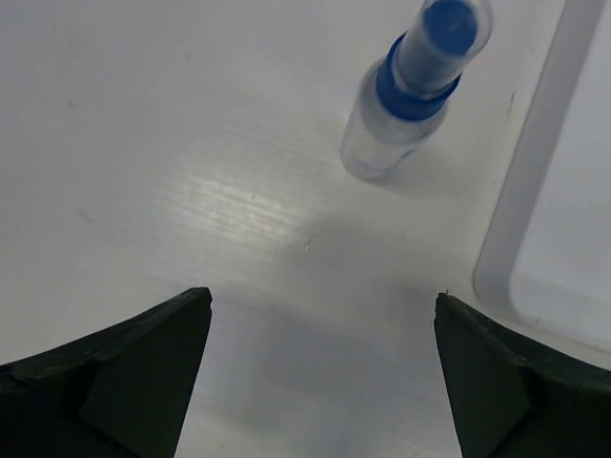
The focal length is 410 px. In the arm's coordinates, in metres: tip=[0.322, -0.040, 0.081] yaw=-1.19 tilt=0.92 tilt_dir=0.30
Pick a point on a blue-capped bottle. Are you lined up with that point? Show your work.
Blue-capped bottle: at (405, 89)
Where the gripper would land, going straight down: (312, 291)
Error right in the picture ≈ 0.022 m
Error up in the picture ≈ 0.063 m
Picture right, in the arm's axes = (cos(yaw), sin(yaw)) = (cos(-1.19), sin(-1.19)) = (0.372, -0.928)
Picture up, in the arm's axes = (-sin(yaw), cos(yaw)) = (0.928, 0.372)
Move = error right * picture right + error up * picture up = 0.022 * (0.372, -0.928) + 0.063 * (0.928, 0.372) = (0.067, 0.003) m
Target = tip + move = (0.322, -0.040) + (0.067, 0.003) = (0.389, -0.037) m
Distance to move = sqrt(0.067^2 + 0.003^2) = 0.067 m
Lined up (within 0.02 m)? 0.067 >= 0.02, so no
